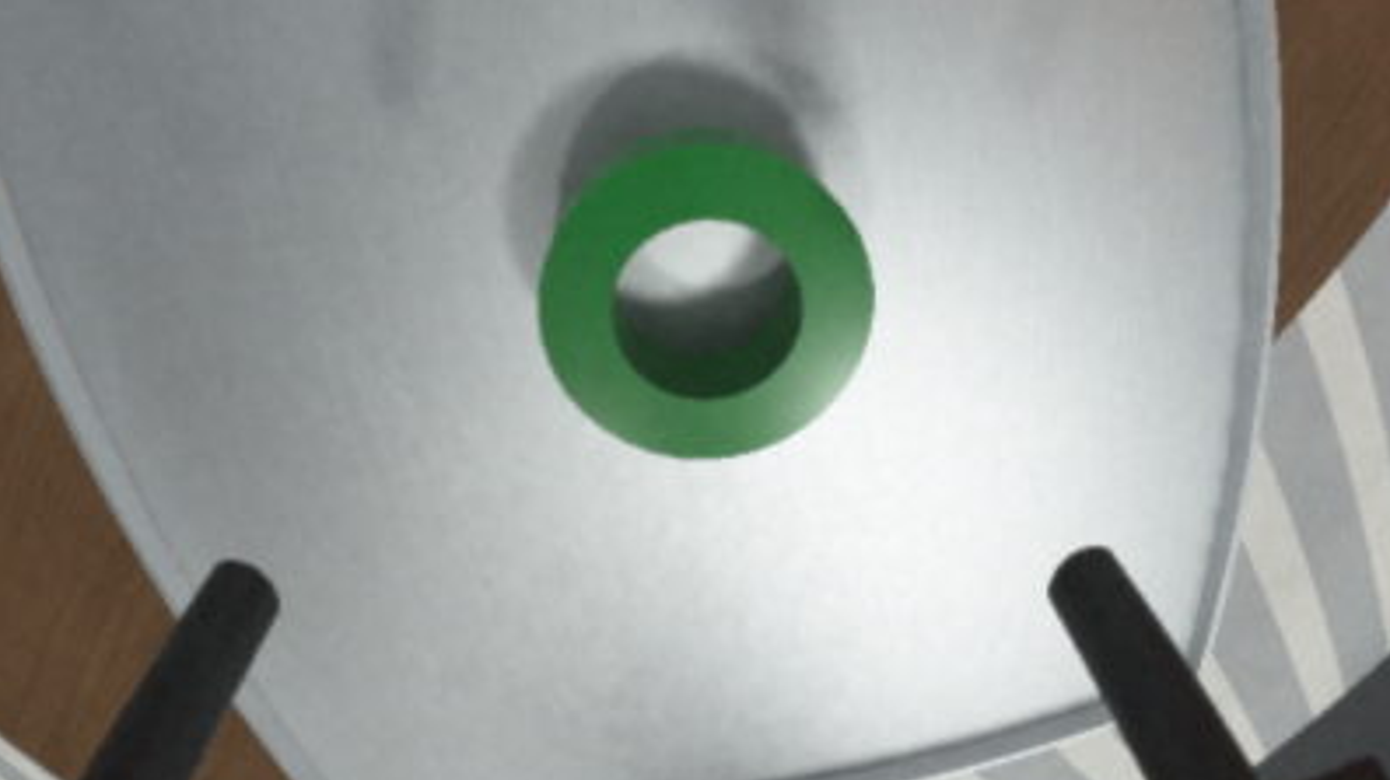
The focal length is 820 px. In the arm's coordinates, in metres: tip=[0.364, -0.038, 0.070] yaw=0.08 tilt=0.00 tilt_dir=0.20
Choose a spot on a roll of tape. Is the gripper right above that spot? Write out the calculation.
Roll of tape: at (737, 379)
Going straight down, the gripper lands at: (659, 400)
Offset right in the image ≈ 0.014 m
Offset up in the image ≈ 0.001 m
Image right, in the arm's axes = (cos(yaw), sin(yaw)) = (cos(0.08), sin(0.08)) = (0.997, 0.080)
Image up, in the arm's axes = (-sin(yaw), cos(yaw)) = (-0.080, 0.997)
Move = offset right × image right + offset up × image up = 0.014 × (0.997, 0.080) + 0.001 × (-0.080, 0.997) = (0.014, 0.002) m
Goal = tip + move = (0.364, -0.038) + (0.014, 0.002) = (0.378, -0.036) m
Distance to move = √(0.014² + 0.002²) = 0.014 m
Lined up (within 0.02 m)? 0.014 < 0.02, so yes
